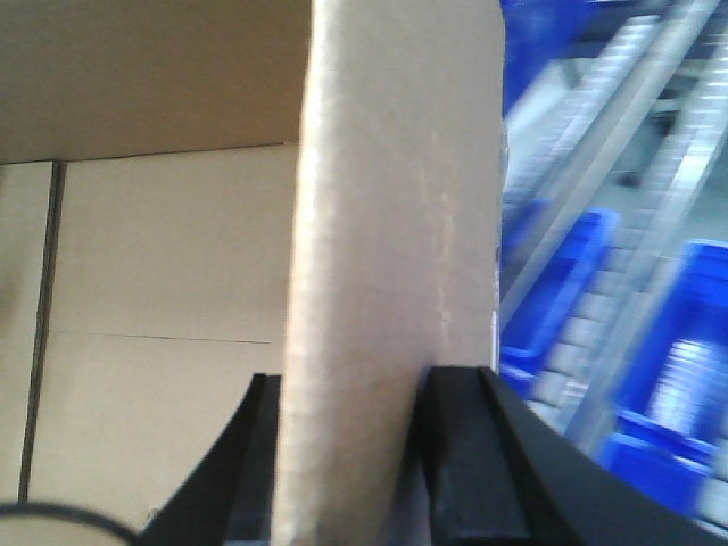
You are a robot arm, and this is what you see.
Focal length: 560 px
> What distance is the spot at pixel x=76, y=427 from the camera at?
The spot at pixel x=76, y=427 sits about 382 millimeters away.
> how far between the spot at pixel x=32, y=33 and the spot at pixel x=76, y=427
Close to 262 millimeters.
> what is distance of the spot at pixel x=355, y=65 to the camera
That's 85 millimeters.
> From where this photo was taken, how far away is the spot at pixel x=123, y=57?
251 millimeters or so.
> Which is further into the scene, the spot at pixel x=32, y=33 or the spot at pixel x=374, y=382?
Farther: the spot at pixel x=32, y=33
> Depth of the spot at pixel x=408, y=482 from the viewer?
Depth: 102 millimeters.
